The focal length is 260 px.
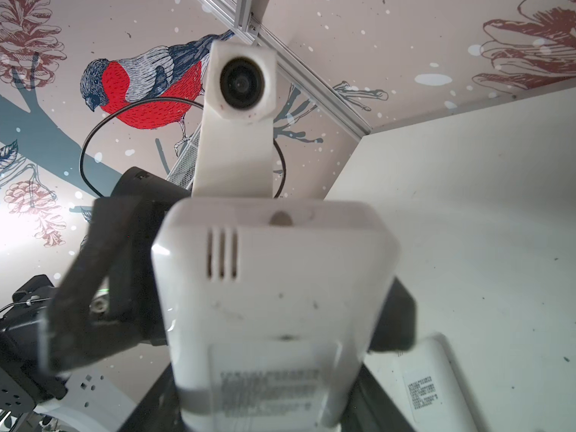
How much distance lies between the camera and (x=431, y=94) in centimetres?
51.1

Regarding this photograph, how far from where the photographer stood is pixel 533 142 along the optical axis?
0.321 m

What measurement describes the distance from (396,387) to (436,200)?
24.1 centimetres

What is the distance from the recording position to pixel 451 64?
0.438m

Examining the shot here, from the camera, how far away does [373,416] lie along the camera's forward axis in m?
0.067

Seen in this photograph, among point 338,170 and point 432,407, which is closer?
point 432,407

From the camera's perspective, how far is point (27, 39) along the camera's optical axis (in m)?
0.534

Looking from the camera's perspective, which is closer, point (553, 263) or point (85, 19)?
point (553, 263)

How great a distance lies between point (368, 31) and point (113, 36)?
57.9 cm

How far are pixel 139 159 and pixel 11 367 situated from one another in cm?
49.2

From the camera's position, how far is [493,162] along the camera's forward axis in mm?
348

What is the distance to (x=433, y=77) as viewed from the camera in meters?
0.480

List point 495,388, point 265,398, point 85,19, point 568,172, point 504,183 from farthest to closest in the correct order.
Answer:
point 85,19 → point 504,183 → point 568,172 → point 495,388 → point 265,398

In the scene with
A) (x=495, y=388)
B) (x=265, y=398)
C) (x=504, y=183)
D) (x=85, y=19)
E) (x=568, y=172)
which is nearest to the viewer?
(x=265, y=398)

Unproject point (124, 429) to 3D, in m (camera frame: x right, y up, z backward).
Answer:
(-0.039, -0.048, -0.058)

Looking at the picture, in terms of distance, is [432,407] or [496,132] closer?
[432,407]

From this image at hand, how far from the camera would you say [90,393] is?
330mm

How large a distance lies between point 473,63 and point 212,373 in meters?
0.527

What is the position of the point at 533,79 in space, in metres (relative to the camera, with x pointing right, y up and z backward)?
(0.333, 0.175, -0.381)

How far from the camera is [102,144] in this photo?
607 mm

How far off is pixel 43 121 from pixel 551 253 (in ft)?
3.007

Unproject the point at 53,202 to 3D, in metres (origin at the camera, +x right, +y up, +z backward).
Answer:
(-0.595, 0.032, -0.596)

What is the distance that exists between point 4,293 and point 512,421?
3.222 feet
